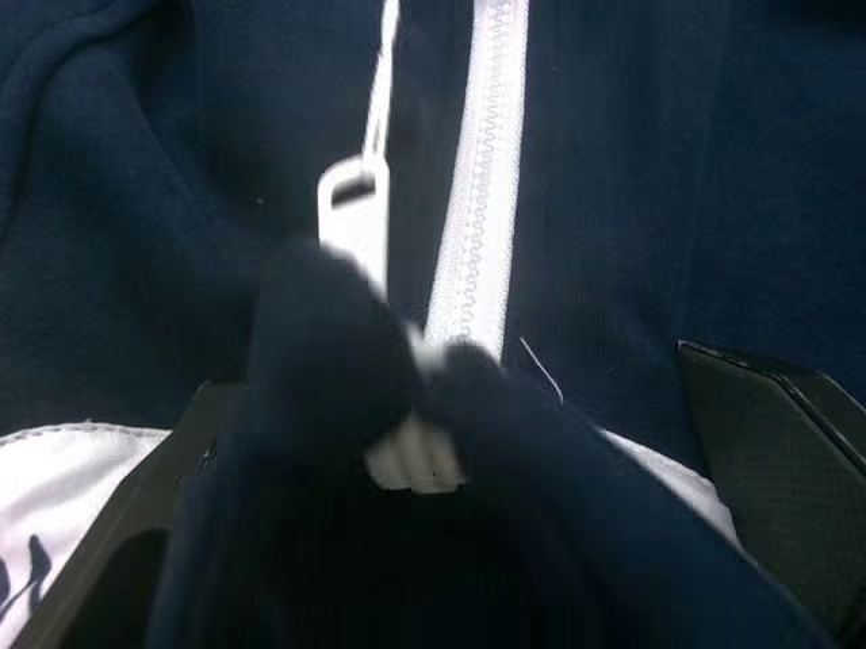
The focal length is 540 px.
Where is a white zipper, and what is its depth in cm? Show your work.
Position in the image: (474, 269)
Opposite edges: (455, 171), (518, 180)
Size in the image = sqrt((518 - 455)^2 + (180 - 171)^2) = 64 px
True size: about 1.2 cm
Distance = focal length * true size / size in the image = 540 * 1.2 / 64 = 10.1 cm
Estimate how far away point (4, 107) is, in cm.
9.2
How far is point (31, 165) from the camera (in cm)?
9.4
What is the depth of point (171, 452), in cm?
6.9
